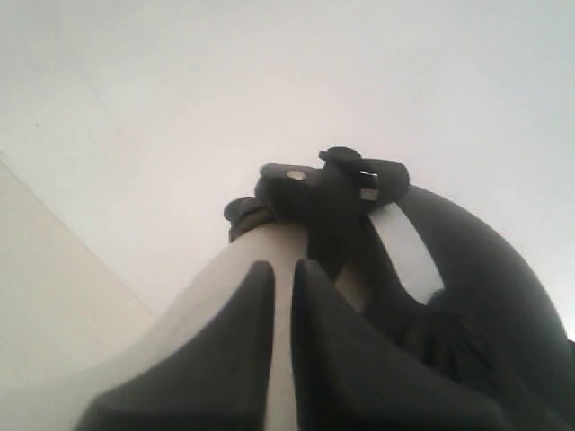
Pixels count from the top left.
Operator: Judging by depth only, is the surface at 66,250 nearer to the viewer than the surface at 145,43? Yes or no?
Robot: no
Operator: Assess if the surface at 36,279 is at a larger distance from the camera than the surface at 254,123. Yes or no?
Robot: no
Operator: Find the depth of the surface at 114,34. Measure in metres. Answer in a sentence.
Robot: The surface at 114,34 lies at roughly 0.498 meters from the camera.
Operator: The surface at 114,34 and the surface at 145,43: distance, in metres? Answer in a sentence.
Robot: The vector from the surface at 114,34 to the surface at 145,43 has a length of 0.034 meters.
Operator: distance camera the surface at 446,173
Measure in metres. Answer in a sentence.
Robot: Along the camera's viewing axis, the surface at 446,173 is 0.722 meters out.
Operator: Depth estimate for the surface at 380,373, please. Measure in metres. Answer in a sentence.
Robot: The photo places the surface at 380,373 at a depth of 0.065 meters.
